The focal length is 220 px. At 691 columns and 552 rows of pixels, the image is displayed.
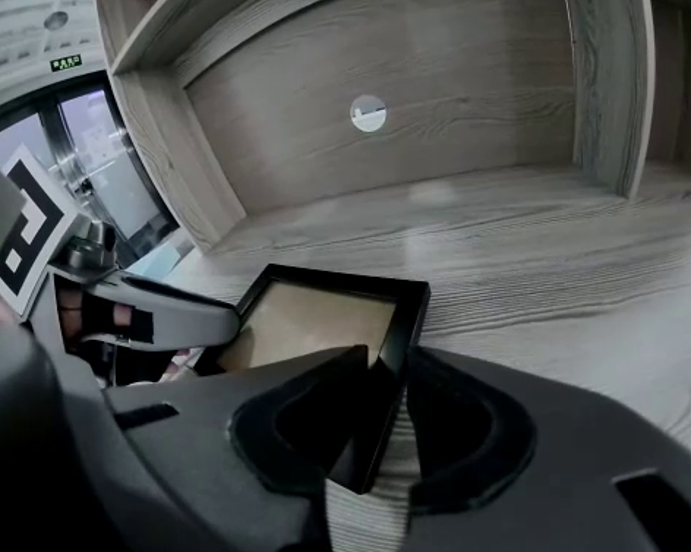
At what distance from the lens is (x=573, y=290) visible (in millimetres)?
102

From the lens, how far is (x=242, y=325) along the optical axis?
0.571ft

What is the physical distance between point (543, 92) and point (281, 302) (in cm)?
38.8

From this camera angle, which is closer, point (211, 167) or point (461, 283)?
point (461, 283)

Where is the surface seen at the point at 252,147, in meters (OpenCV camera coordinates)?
(-0.170, -0.215, 0.339)

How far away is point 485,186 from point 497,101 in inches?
4.76

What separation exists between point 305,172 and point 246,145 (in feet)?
0.39

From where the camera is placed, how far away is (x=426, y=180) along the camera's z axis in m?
0.29

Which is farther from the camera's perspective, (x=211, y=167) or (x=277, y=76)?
(x=211, y=167)

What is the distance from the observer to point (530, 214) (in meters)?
0.16

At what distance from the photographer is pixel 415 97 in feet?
0.72

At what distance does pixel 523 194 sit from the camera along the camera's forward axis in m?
0.19

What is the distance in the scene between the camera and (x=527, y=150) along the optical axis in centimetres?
21.1

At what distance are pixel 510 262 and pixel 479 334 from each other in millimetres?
68

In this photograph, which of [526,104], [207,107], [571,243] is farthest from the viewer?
[207,107]

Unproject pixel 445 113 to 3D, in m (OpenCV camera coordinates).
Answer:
(0.127, -0.214, 0.222)

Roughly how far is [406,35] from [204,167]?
15.54 inches

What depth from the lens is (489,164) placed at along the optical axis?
0.25 m

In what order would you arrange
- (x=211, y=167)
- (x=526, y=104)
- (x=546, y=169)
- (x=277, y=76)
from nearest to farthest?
(x=526, y=104)
(x=546, y=169)
(x=277, y=76)
(x=211, y=167)

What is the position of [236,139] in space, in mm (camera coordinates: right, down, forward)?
(-203, -230, 336)

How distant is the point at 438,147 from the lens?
257mm

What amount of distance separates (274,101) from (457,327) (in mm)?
376

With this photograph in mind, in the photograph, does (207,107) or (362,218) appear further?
(207,107)
